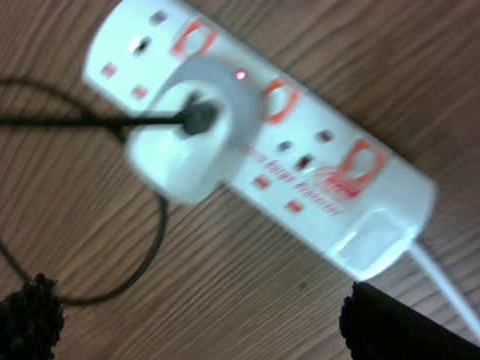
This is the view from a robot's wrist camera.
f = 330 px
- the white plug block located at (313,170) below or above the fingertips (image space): above
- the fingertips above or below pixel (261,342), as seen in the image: above
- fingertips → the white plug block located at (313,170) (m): 0.102
